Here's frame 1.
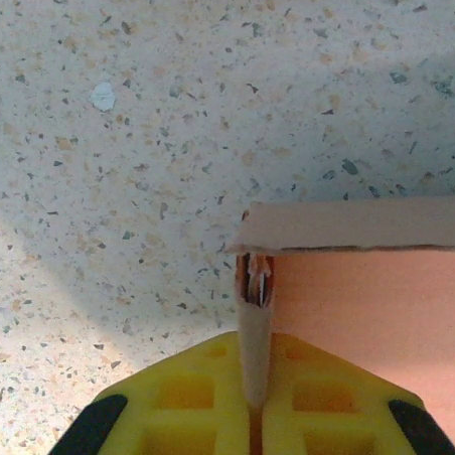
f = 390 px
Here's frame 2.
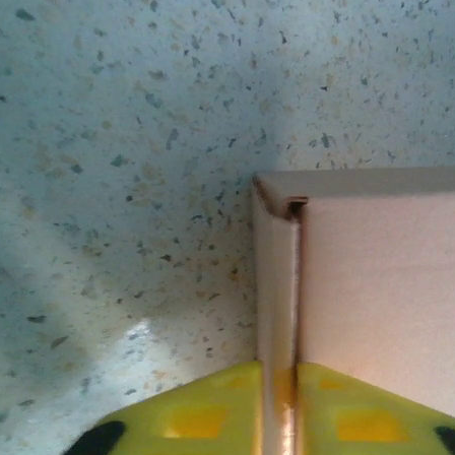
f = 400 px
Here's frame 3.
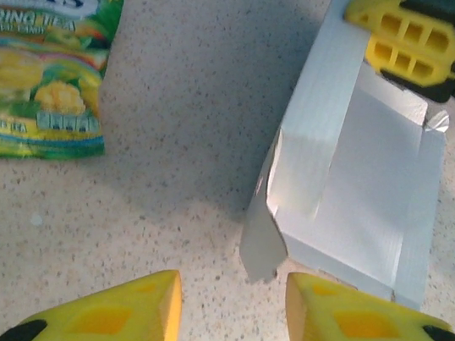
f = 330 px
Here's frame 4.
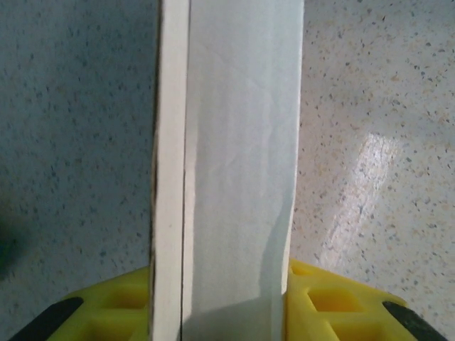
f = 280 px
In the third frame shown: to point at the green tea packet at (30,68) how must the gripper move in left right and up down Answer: Shift it 141 mm left and 33 mm up.
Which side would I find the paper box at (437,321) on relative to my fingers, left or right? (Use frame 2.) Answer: Right!
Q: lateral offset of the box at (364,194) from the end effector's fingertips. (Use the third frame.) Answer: About 128 mm right, I think.
